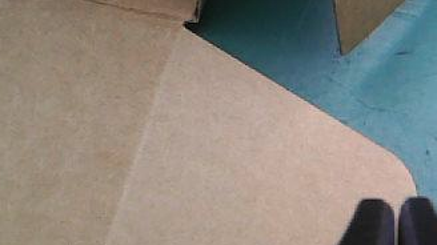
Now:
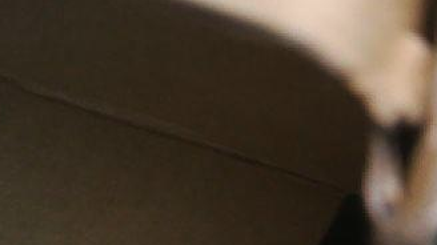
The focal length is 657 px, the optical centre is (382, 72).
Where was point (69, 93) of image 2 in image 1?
out of view
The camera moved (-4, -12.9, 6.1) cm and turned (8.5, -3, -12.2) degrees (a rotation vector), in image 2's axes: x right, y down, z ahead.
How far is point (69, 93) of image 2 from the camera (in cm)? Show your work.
Same point in image 1: out of view, so can't triangulate
Estimated depth: about 24.2 cm
